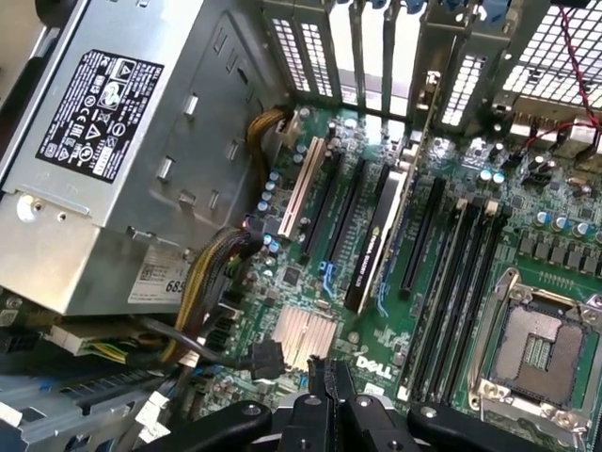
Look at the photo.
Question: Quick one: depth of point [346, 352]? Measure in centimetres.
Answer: 27.8

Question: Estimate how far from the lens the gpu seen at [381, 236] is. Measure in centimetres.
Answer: 21.8

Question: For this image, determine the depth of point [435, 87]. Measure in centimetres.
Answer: 23.1

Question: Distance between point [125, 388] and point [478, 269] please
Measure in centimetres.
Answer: 26.7

